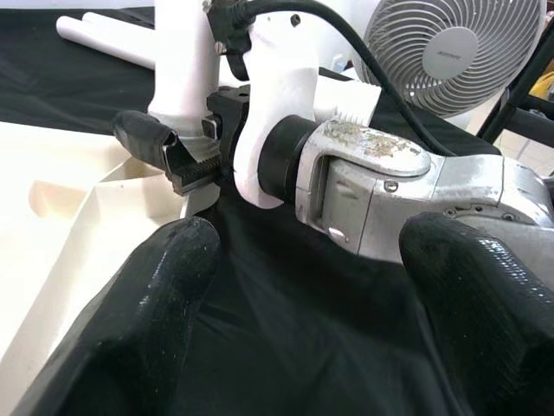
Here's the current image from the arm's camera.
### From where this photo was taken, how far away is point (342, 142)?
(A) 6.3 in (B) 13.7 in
(A) 6.3 in

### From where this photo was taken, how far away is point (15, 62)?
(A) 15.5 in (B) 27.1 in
(A) 15.5 in

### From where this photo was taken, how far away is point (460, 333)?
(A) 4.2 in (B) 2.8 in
(B) 2.8 in

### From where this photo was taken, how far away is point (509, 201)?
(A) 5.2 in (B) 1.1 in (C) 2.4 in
(A) 5.2 in

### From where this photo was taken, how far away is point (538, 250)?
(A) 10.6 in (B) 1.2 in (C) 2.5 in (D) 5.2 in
(D) 5.2 in

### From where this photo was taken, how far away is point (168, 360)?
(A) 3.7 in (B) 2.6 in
(B) 2.6 in

